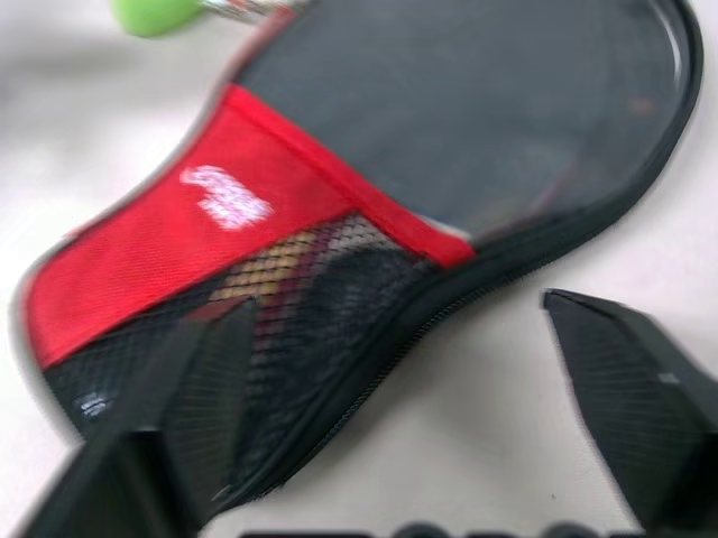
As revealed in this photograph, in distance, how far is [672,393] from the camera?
2.50 inches

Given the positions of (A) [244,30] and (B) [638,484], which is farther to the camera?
(A) [244,30]

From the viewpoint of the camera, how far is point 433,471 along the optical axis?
0.128 metres

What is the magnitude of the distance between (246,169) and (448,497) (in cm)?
12.9

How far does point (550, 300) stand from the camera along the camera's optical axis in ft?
0.342

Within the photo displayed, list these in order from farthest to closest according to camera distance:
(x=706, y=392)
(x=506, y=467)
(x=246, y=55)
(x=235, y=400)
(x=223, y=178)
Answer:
(x=246, y=55), (x=223, y=178), (x=506, y=467), (x=235, y=400), (x=706, y=392)

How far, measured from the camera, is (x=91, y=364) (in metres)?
0.138

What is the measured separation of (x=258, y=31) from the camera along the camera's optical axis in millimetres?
234

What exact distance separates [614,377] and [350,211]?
0.098 metres

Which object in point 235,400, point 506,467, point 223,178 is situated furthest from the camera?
point 223,178

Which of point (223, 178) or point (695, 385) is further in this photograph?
point (223, 178)

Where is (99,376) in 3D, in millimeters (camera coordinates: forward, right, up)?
(136, -78, -33)

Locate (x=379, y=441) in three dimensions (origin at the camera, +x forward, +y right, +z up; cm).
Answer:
(13.3, 0.8, -5.2)

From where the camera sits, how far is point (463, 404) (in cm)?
13.4

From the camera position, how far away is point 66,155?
0.216m

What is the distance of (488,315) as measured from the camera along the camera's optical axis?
0.475 ft

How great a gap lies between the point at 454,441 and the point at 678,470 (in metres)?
0.073

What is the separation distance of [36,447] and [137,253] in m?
0.077

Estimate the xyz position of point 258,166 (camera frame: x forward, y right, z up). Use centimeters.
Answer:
(16.6, -3.5, 3.9)

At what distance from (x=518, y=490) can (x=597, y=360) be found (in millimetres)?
58

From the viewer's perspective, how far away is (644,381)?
69 millimetres

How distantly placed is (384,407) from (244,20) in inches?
8.65
